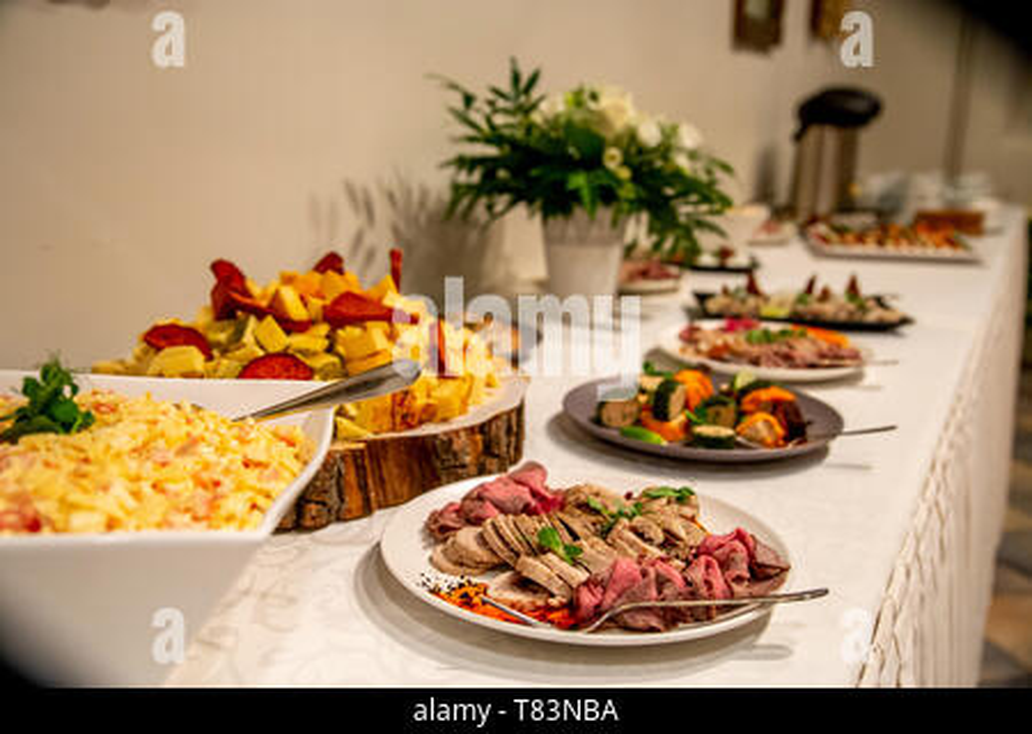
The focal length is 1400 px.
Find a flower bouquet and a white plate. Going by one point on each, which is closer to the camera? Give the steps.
Flower bouquet: at (583, 175), depth ≈ 174.8 cm
White plate: at (418, 569), depth ≈ 102.6 cm
Compare the depths: 102.6 < 174.8
Closer: white plate
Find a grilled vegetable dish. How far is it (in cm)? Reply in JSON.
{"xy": [705, 411], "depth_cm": 134.2}
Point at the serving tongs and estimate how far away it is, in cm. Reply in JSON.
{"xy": [666, 606], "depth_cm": 96.3}
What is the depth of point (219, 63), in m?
1.46
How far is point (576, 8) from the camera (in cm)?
225.9
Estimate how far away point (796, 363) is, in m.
1.58
